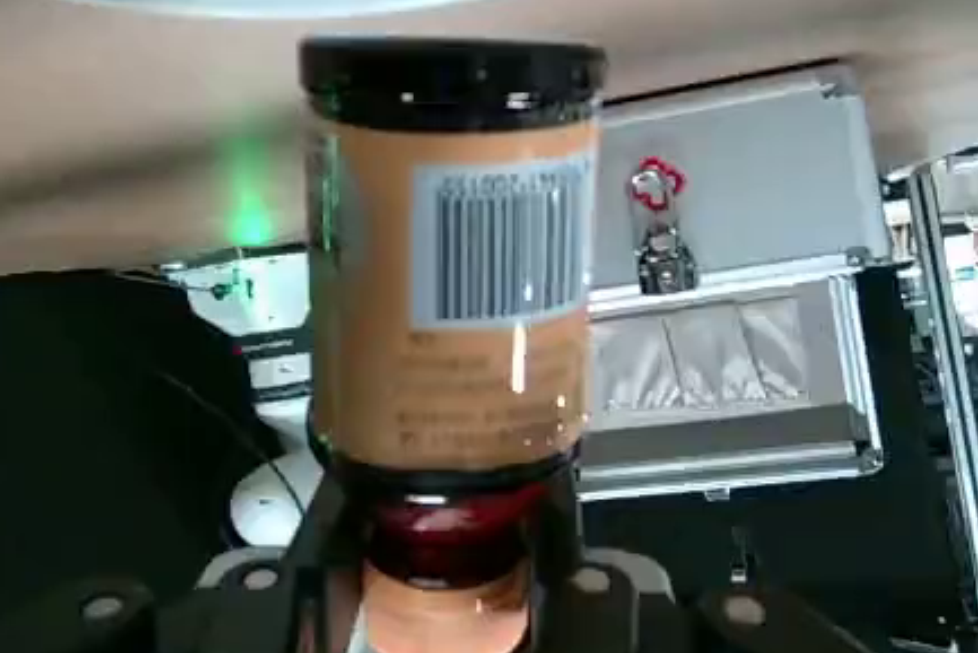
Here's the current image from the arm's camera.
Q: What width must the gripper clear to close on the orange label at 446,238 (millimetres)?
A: 37
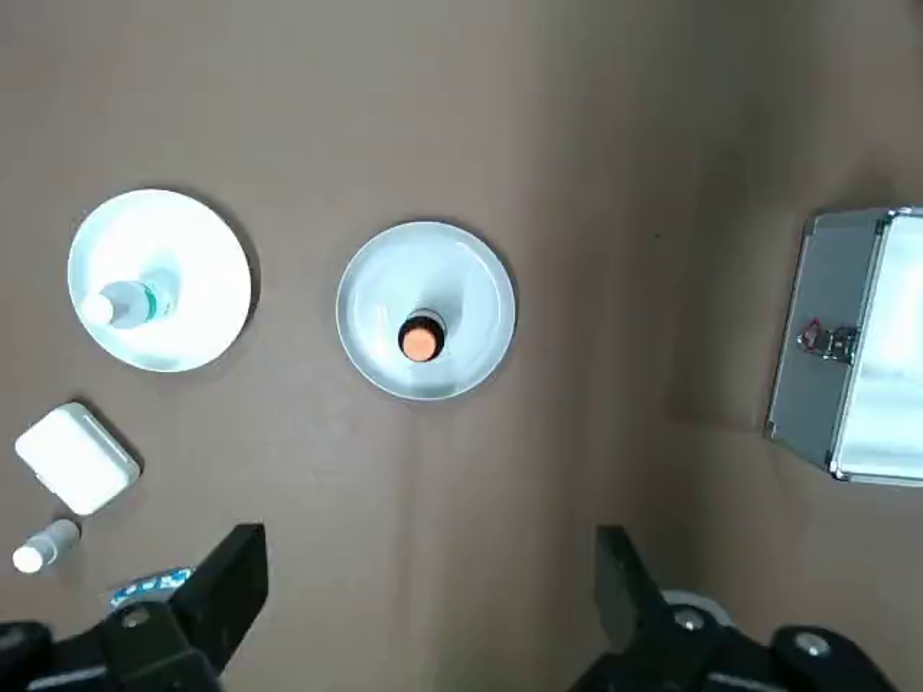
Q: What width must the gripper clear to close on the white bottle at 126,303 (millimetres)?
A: 43
